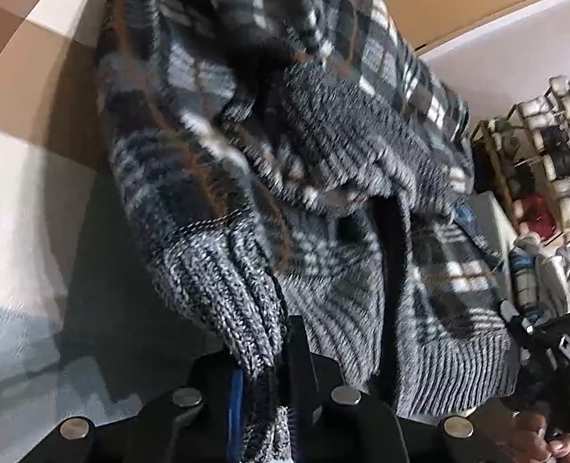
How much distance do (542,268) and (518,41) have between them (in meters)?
1.89

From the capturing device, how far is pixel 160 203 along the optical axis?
0.10m

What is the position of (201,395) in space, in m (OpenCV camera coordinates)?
(-0.019, 0.037, 0.076)

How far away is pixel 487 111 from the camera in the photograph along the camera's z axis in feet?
5.67

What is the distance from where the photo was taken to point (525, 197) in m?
1.36

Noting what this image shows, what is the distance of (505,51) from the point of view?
1682 millimetres

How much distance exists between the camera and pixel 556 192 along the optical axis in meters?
1.24

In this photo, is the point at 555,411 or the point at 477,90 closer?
the point at 555,411

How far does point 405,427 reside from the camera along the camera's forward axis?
7.2cm

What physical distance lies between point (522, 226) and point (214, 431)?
1634mm

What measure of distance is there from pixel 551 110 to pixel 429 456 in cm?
177.0

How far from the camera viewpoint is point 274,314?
4.05 inches

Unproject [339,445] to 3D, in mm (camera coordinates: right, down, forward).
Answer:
(12, 45, 68)

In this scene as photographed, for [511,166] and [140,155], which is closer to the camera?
[140,155]

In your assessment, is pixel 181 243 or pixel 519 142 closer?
pixel 181 243

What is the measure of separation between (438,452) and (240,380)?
0.05 meters

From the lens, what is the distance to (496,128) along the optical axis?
1.44 meters

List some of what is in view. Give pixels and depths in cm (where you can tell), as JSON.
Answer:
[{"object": "plaid jacket", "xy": [265, 116]}, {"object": "shelf rack", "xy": [562, 163], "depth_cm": 121.1}]
